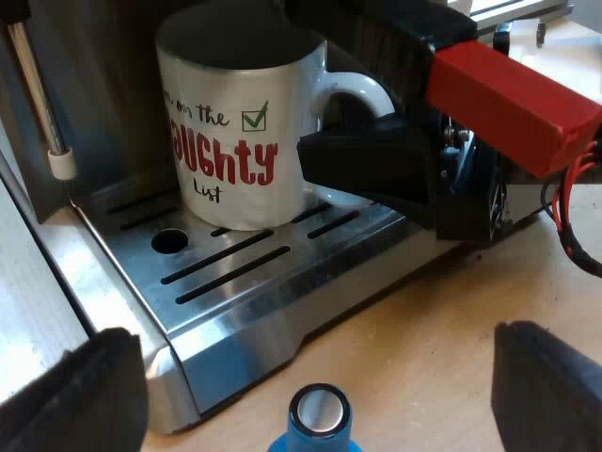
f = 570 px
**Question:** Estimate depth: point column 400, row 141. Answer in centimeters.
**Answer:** 21.8 centimeters.

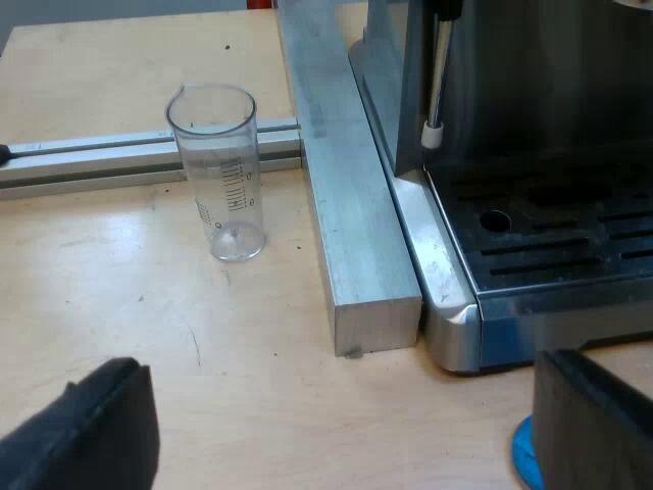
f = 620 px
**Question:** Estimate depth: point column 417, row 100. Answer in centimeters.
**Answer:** 37.3 centimeters.

